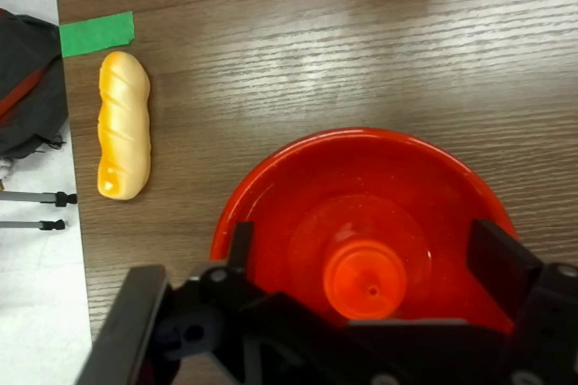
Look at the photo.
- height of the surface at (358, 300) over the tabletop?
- around 0.084 metres
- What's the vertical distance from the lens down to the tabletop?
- around 0.261 metres
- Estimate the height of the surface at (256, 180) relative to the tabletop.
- around 0.050 metres
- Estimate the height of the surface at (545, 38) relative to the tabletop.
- around 0.000 metres
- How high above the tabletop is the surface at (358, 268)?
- around 0.082 metres
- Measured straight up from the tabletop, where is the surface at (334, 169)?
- around 0.020 metres
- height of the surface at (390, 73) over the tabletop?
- around 0.000 metres
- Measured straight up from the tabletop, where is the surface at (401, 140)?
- around 0.054 metres
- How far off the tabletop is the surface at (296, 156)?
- around 0.046 metres
